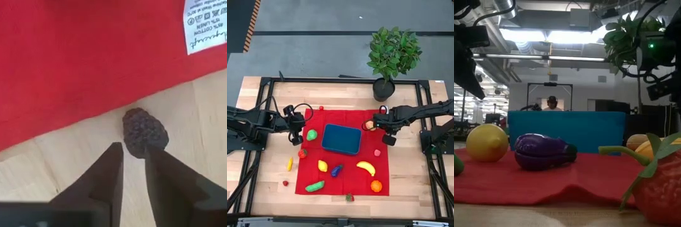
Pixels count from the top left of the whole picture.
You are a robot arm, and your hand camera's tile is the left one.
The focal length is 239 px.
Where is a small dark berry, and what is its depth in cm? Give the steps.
Pixel: (144, 132)
Edges: (123, 139), (161, 123)
Span in pixels = √((161 - 123)² + (139 - 123)²) = 41 px
True span ≈ 2.2 cm
Distance from the camera = focal length × true span / span in pixels = 239 × 2.2 / 41 = 12.8 cm
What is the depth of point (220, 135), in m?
0.151
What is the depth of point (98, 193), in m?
0.062
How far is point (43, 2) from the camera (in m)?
0.107
